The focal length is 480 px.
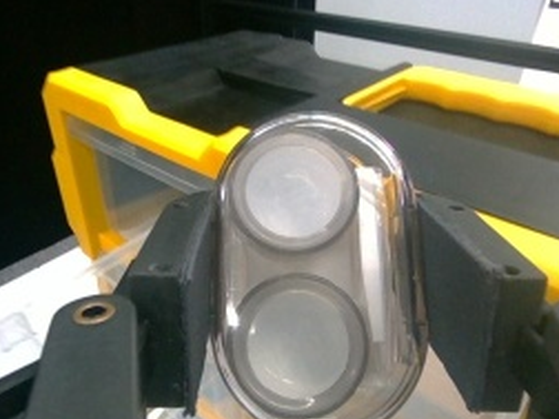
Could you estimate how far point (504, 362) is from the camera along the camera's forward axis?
7.2 centimetres

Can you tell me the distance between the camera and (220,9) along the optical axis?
1.38 meters

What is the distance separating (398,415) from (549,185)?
0.333 ft

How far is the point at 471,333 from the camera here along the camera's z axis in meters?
0.07

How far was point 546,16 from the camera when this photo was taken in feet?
4.54

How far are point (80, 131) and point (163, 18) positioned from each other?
1.23 m

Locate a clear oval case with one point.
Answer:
[316, 276]

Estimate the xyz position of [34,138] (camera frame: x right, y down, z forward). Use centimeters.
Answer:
(-62.9, -18.2, 122.0)

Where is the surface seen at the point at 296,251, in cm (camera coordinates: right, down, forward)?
(0.3, 0.7, 7.9)

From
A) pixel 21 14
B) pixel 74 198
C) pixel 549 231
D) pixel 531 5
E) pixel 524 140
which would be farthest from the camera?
pixel 531 5

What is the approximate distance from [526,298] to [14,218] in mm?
1406

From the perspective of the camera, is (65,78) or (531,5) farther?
(531,5)

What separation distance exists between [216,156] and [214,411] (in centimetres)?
18.9

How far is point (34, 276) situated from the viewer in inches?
23.09

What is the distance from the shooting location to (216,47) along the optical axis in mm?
294

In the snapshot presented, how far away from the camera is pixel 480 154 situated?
170 millimetres

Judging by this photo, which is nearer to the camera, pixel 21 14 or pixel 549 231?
pixel 549 231

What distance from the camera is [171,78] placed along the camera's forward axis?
0.792ft
